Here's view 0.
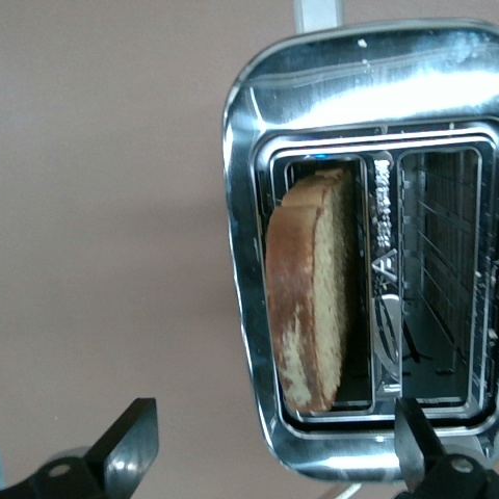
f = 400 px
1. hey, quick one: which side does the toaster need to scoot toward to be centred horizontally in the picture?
left
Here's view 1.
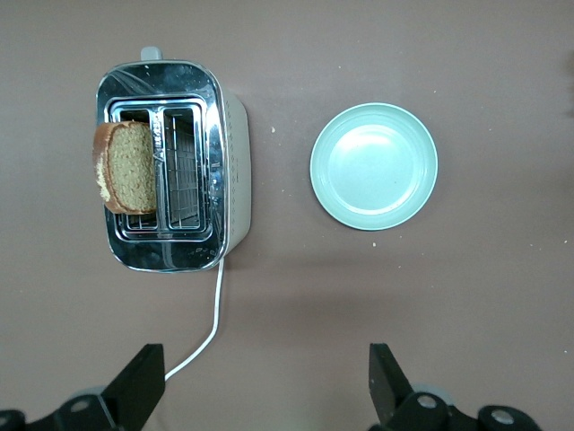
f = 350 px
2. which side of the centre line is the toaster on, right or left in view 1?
left
